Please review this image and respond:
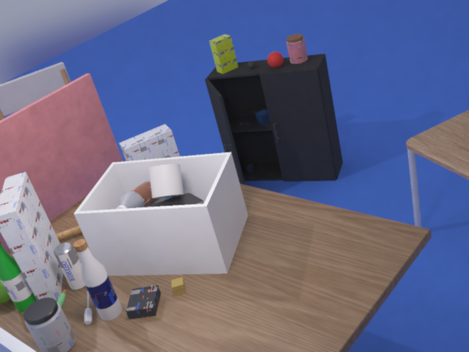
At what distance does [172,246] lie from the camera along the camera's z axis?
5.131 ft

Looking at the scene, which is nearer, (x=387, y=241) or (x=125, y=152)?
(x=387, y=241)

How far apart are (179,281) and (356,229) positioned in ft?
1.62

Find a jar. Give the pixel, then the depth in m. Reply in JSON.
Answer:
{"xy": [49, 325], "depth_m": 1.402}

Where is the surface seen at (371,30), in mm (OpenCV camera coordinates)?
(1134, -1207, 4927)

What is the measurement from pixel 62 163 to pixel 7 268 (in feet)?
2.21

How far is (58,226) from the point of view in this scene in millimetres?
1982

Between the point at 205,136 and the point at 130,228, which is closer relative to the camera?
the point at 130,228

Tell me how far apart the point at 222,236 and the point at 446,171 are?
5.885 feet

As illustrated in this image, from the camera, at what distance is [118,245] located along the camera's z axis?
1609mm

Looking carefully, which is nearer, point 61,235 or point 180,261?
point 180,261

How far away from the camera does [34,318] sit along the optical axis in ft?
4.58

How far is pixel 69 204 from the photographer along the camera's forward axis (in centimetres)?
222.8

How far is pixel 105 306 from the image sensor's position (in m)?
1.50

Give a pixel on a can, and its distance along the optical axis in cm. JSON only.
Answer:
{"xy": [69, 265], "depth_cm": 161.6}

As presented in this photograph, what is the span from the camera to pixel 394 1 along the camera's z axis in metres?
5.44

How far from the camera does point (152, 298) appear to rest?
4.961 feet

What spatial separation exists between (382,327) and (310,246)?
0.81 meters

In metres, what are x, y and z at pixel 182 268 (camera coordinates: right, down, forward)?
(-0.139, 0.250, 1.601)
